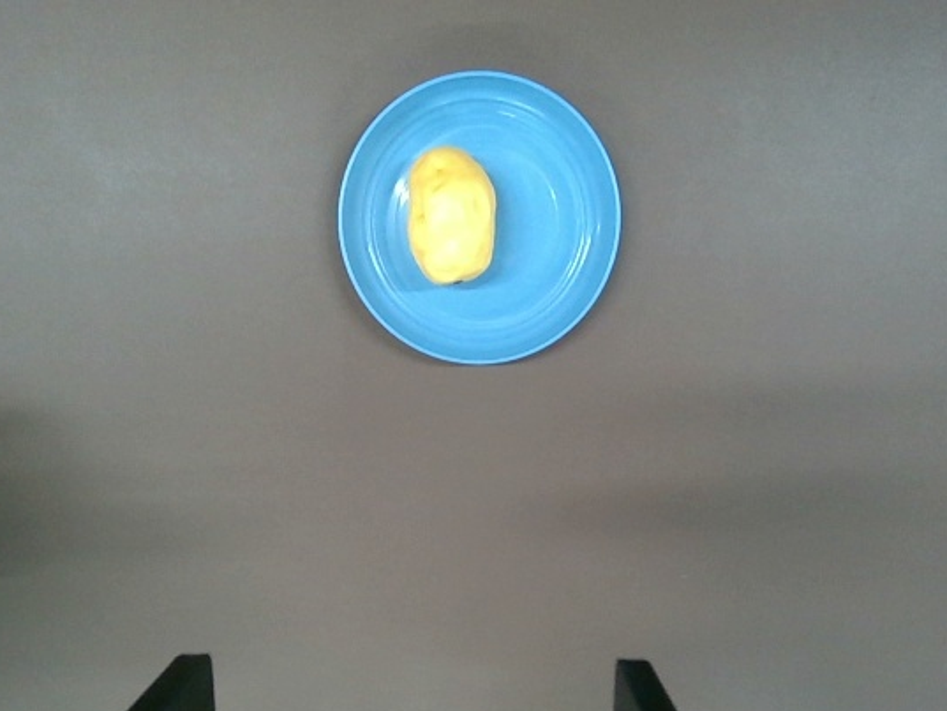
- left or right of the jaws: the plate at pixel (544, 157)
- right
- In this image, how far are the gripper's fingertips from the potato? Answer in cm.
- 36 cm
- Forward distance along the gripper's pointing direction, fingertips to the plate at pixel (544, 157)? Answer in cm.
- 35 cm
